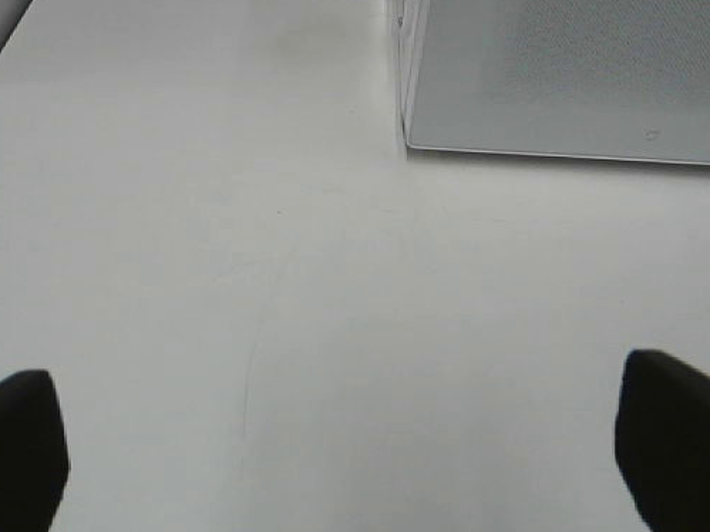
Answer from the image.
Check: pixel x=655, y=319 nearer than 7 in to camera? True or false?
False

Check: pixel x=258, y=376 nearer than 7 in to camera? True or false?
False

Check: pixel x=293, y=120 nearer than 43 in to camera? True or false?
True

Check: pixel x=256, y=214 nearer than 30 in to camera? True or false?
True

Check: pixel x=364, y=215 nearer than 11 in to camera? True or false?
False

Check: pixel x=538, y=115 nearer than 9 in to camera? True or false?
False

